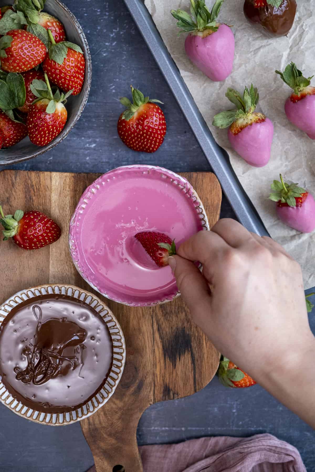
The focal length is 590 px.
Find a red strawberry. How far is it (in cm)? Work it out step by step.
Location: (46, 114)
Edge pixels: (41, 145), (46, 74)
Span in pixels = √((46 − 41)² + (145 − 74)²) = 71 px
Real span ≈ 5.5 cm
Distance = focal length × real span / span in pixels = 590 × 5.5 / 71 = 45.7 cm
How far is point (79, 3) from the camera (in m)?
0.504
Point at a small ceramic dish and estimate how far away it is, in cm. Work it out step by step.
Location: (121, 224)
Edge pixels: (102, 293), (162, 169)
Span in pixels = √((162 − 102)² + (293 − 169)²) = 138 px
Real span ≈ 11.2 cm
Distance = focal length × real span / span in pixels = 590 × 11.2 / 138 = 47.9 cm
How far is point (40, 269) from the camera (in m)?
0.496
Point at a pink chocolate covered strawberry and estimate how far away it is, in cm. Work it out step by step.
Location: (247, 127)
Edge pixels: (232, 89), (261, 166)
Span in pixels = √((261 − 232)² + (166 − 89)²) = 82 px
Real span ≈ 6.8 cm
Distance = focal length × real span / span in pixels = 590 × 6.8 / 82 = 48.9 cm
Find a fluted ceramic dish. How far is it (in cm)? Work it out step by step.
Location: (101, 228)
Edge pixels: (95, 290), (160, 167)
Span in pixels = √((160 − 95)² + (290 − 167)²) = 139 px
Real span ≈ 11.2 cm
Distance = focal length × real span / span in pixels = 590 × 11.2 / 139 = 47.5 cm
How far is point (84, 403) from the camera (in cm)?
48.6
